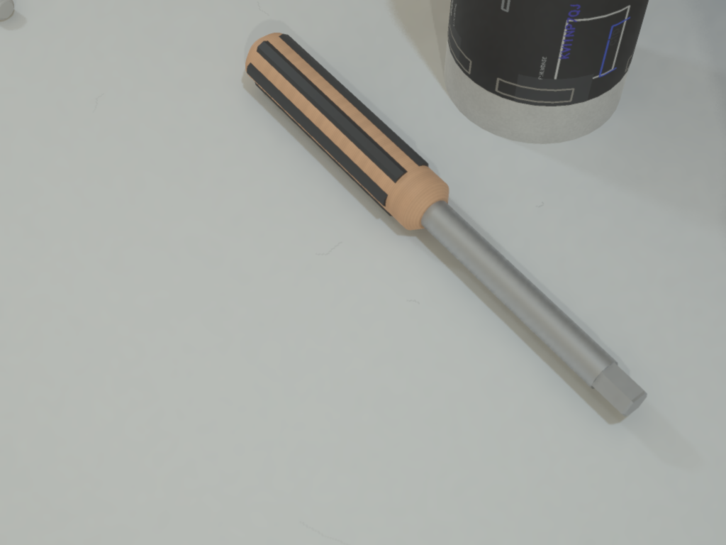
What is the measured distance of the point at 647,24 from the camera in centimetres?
34.1

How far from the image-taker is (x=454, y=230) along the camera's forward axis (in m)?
0.276

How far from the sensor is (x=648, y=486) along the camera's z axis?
24.9cm

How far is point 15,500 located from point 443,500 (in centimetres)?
9.6

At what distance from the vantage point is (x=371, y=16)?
0.341 meters

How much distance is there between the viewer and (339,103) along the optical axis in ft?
0.970

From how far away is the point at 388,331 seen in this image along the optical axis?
0.893 feet

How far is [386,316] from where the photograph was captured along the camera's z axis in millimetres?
275

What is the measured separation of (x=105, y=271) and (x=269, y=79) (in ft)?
0.235

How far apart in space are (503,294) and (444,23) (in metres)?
0.110

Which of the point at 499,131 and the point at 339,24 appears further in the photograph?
the point at 339,24

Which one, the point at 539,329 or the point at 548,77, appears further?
the point at 548,77

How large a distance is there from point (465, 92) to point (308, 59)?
45 mm

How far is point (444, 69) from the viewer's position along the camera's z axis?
0.324 m

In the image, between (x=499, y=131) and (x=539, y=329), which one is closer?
(x=539, y=329)

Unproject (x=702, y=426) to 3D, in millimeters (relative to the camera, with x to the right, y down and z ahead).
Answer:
(80, 36, 258)

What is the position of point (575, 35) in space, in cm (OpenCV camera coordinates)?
(5.4, -6.0, 27.8)

